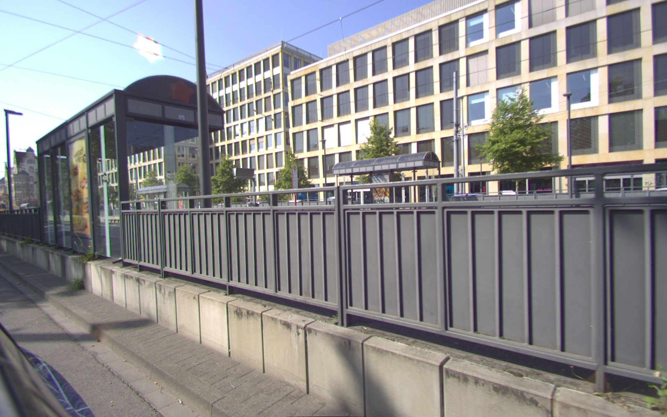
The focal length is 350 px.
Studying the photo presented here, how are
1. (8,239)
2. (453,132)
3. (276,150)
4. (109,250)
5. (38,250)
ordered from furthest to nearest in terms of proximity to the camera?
(276,150) → (453,132) → (8,239) → (38,250) → (109,250)

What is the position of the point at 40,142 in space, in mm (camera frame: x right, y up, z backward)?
(-6813, 1479, -8190)

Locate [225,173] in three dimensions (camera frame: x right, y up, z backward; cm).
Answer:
(-1430, 457, -4843)

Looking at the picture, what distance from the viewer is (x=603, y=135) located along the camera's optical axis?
27.2 metres

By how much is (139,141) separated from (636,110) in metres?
33.5

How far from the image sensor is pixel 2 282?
7314 mm

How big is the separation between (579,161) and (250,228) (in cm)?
2668

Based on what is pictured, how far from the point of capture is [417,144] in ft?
124

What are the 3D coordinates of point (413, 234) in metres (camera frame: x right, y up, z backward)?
(3.38, -1.03, -13.70)

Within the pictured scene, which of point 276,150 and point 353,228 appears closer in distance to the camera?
point 353,228

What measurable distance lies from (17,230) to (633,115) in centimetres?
3718

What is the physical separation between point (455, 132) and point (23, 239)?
111 ft

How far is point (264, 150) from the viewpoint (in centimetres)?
7065

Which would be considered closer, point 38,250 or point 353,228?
point 38,250

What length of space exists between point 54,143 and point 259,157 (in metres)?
65.2

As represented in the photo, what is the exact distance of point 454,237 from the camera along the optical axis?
11815 mm

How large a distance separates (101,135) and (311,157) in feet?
139

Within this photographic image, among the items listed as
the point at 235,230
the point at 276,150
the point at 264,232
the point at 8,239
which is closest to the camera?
the point at 8,239

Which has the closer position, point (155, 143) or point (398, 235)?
point (155, 143)

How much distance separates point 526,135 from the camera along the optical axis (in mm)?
24972

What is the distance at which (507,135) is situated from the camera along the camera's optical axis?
2616 centimetres

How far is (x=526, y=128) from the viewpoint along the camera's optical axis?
25.5 meters

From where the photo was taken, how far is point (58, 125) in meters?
7.01
